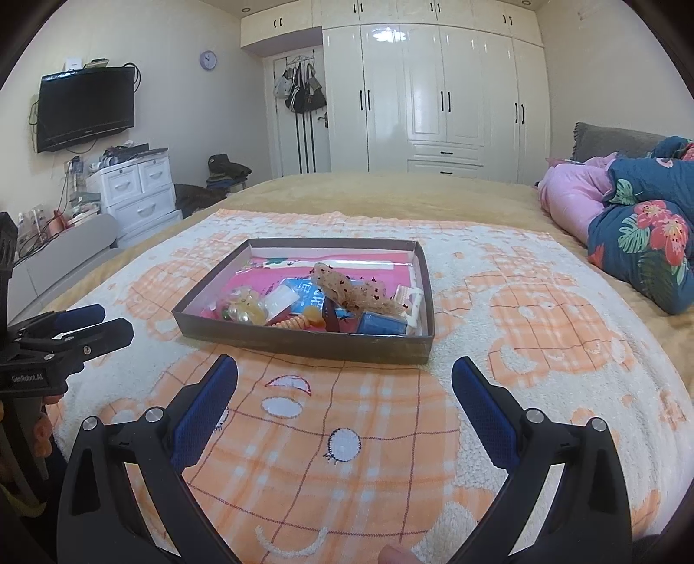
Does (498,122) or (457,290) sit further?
(498,122)

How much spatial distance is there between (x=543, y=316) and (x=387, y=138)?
8.401ft

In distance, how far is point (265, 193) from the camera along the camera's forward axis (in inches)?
43.65

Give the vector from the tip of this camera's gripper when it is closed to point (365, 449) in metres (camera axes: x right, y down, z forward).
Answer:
(0.014, 0.085, 0.041)

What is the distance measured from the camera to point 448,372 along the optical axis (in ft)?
0.758

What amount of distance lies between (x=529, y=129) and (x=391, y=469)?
9.969 feet

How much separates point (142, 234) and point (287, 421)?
1.599m

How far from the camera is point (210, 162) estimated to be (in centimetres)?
210.4

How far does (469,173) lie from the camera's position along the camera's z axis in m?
2.305

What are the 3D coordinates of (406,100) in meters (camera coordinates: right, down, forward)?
(0.609, -1.814, 2.096)

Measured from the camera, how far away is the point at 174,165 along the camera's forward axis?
171.0cm

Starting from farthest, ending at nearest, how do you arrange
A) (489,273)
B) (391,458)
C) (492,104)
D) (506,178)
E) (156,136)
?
(506,178) → (492,104) → (156,136) → (489,273) → (391,458)

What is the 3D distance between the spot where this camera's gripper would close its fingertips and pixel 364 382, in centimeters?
11.8

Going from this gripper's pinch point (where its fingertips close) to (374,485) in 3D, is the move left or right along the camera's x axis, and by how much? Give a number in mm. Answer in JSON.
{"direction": "right", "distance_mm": 19}

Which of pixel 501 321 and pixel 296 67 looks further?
pixel 296 67

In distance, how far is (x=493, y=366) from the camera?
0.736 feet

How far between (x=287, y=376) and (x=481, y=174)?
2760 mm

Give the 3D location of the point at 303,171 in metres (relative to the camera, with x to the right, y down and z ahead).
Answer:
(-0.525, -1.480, 3.206)

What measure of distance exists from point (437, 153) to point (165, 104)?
2532 millimetres

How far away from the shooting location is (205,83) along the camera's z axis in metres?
1.731

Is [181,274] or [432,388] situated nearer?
[432,388]

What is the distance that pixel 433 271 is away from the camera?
15.62 inches

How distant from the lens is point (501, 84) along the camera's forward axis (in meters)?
1.718

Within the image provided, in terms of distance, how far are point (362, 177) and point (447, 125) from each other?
60.33 inches

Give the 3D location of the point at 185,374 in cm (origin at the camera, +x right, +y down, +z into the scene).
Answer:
(-16.6, 9.3, 23.2)

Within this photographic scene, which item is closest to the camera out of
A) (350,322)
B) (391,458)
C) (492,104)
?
(391,458)

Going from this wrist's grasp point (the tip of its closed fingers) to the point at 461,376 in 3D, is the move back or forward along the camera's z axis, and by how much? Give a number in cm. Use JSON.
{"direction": "back", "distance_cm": 3.3}
